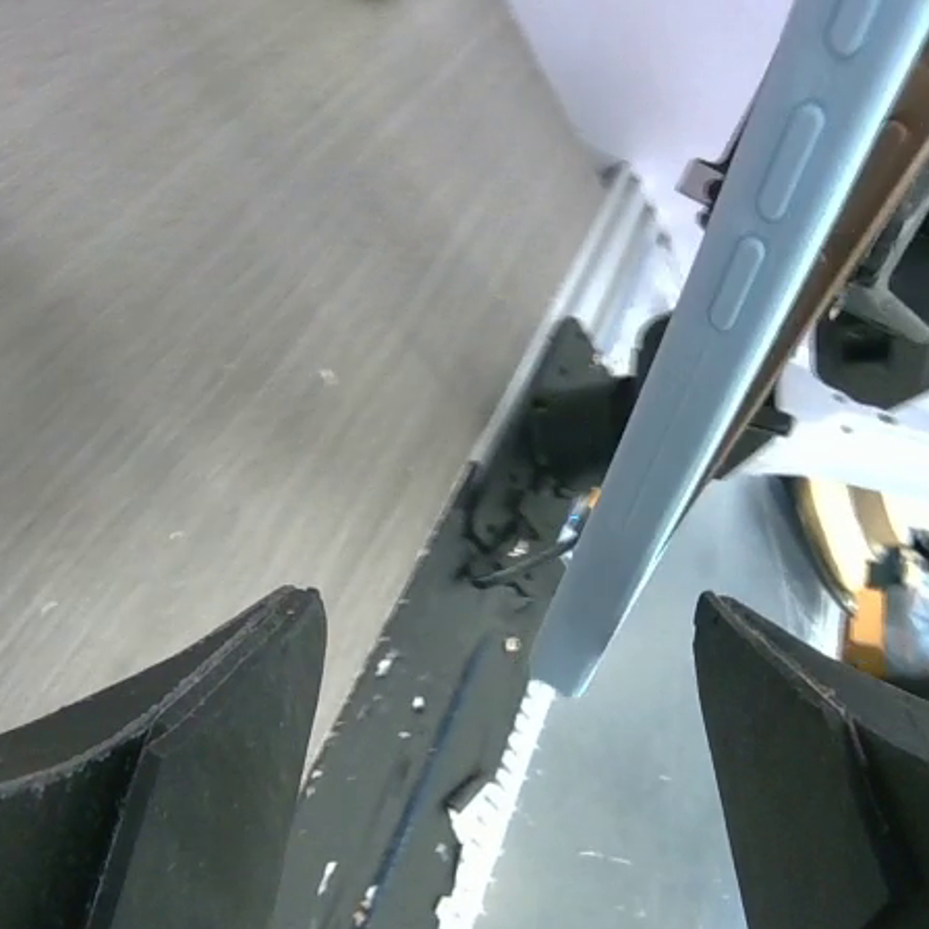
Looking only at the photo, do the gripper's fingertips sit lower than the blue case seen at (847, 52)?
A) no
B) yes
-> B)
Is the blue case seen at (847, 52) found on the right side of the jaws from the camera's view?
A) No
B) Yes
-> B)
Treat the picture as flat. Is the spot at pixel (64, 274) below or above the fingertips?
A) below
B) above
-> B)
